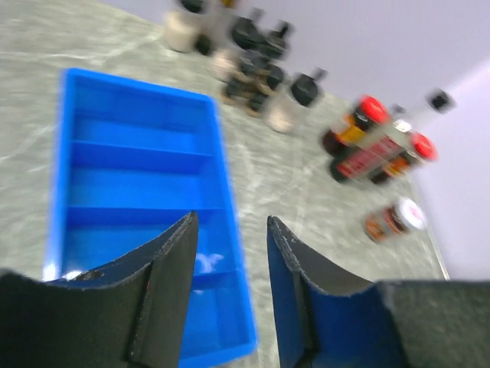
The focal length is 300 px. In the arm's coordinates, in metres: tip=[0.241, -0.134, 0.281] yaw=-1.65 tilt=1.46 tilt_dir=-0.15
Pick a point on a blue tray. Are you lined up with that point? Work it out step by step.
Blue tray: pixel (140, 162)
Spot straight below the gripper: (124, 305)
Gap right in the image ≈ -0.022 m (measured in the arm's xy plane; from this camera angle, the point appears right of the landing spot)
Gap up in the image ≈ 0.181 m
Image right, in the arm's axes = (cos(yaw), sin(yaw)) = (cos(-1.65), sin(-1.65)) = (-0.079, -0.997)
Image up, in the arm's axes = (-sin(yaw), cos(yaw)) = (0.997, -0.079)
Move = gap right * image right + gap up * image up = -0.022 * (-0.079, -0.997) + 0.181 * (0.997, -0.079) = (0.182, 0.008) m
Target = tip + move = (0.241, -0.134) + (0.182, 0.008) = (0.423, -0.126) m
Length of the move = sqrt(0.182^2 + 0.008^2) = 0.182 m
Lined up (within 0.02 m)? 0.182 >= 0.02, so no
